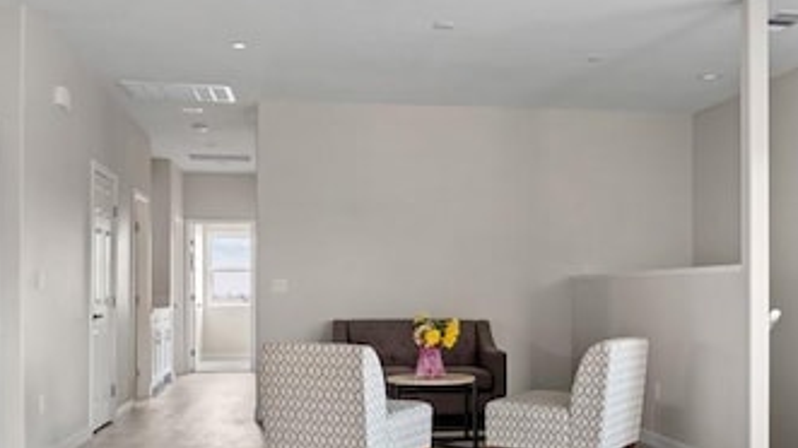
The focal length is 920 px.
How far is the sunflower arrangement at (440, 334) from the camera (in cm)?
595.3
